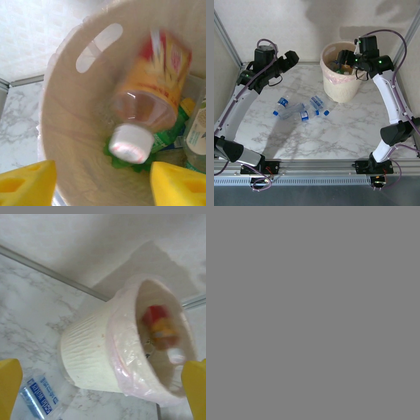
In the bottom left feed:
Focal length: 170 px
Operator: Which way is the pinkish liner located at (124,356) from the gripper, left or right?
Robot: Right
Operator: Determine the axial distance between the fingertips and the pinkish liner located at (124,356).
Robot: ~14.7 centimeters
